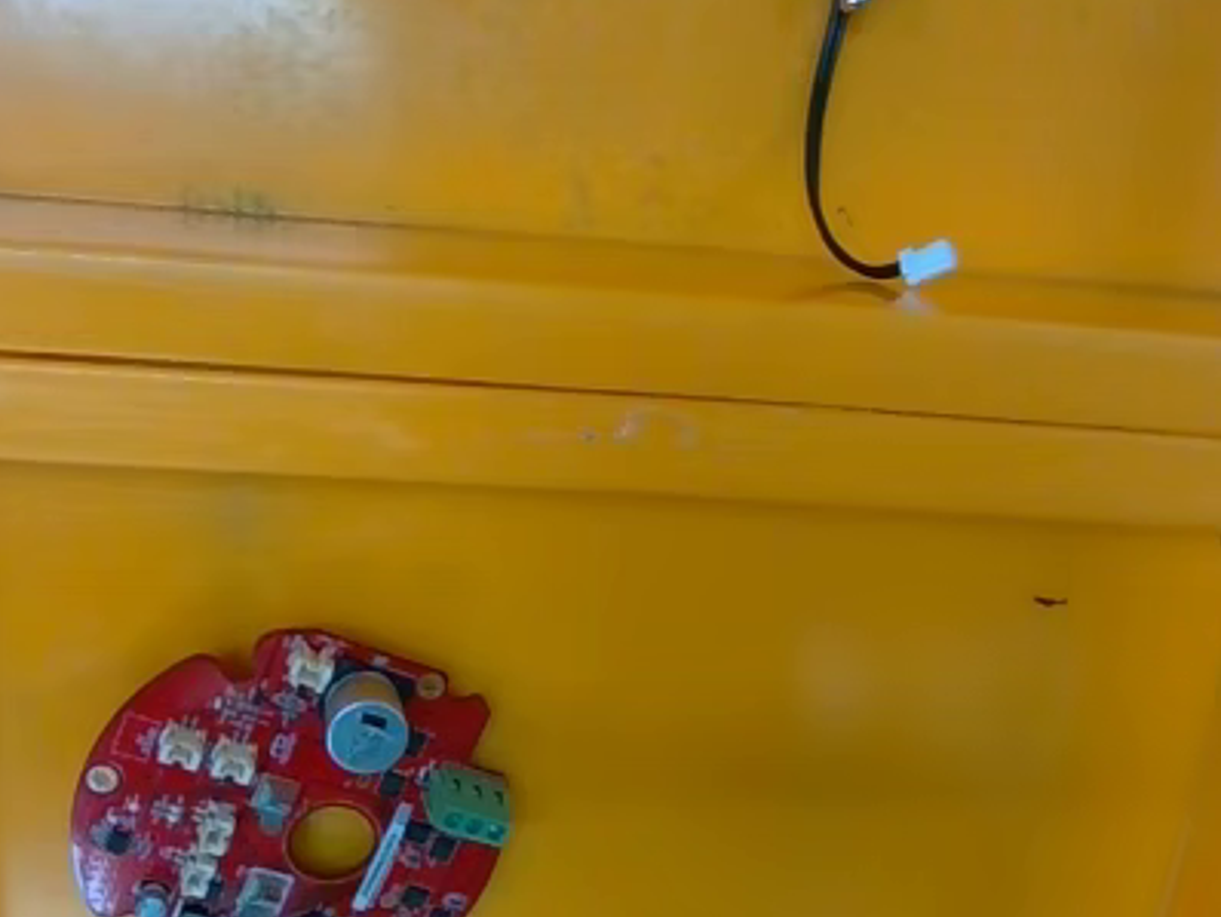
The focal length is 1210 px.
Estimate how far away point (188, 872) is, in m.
0.257
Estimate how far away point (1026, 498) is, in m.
0.190
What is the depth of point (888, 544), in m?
0.259
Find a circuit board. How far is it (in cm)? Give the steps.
Pixel: (194, 801)
Edges: (74, 872), (468, 766)
Apparent size = sqrt((468 - 74)**2 + (872 - 766)**2) = 408 px
Actual size ~ 8.6 cm
Depth = focal length * actual size / apparent size = 1210 * 8.6 / 408 = 25.5 cm
